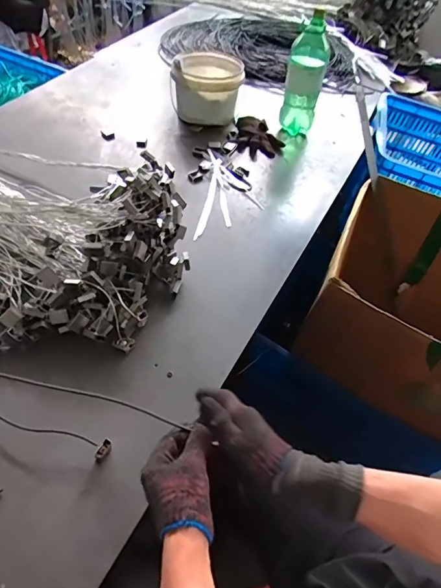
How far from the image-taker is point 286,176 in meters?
1.18

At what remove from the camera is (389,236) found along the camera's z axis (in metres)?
1.20

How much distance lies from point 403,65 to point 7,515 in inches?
95.97

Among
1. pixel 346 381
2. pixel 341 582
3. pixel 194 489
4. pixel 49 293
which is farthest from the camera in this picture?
pixel 346 381

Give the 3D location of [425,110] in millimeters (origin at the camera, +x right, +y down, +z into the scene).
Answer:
(759, -678, 1529)

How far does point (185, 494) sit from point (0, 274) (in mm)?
580

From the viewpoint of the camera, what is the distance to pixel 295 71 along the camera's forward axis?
1190 millimetres

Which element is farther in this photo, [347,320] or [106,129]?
[106,129]

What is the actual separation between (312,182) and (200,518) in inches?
38.04

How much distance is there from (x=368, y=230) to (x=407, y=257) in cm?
14.5

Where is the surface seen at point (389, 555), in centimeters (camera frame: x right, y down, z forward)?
(21.0, 32.5, 51.3)

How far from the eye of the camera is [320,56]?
47.11 inches

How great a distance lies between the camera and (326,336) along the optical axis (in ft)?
3.27

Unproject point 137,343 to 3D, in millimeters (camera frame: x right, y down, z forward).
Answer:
(-149, 89, 740)

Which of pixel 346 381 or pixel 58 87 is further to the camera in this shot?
pixel 58 87

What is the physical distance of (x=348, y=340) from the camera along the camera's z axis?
95.8cm

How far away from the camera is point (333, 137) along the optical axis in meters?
1.31

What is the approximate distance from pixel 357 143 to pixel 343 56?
857 mm

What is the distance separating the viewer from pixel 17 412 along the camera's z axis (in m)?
0.64

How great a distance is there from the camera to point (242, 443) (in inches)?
19.13

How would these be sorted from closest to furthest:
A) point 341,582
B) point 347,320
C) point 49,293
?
1. point 341,582
2. point 49,293
3. point 347,320

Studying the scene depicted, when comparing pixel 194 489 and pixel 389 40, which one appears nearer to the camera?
pixel 194 489

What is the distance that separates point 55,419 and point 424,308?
3.812ft
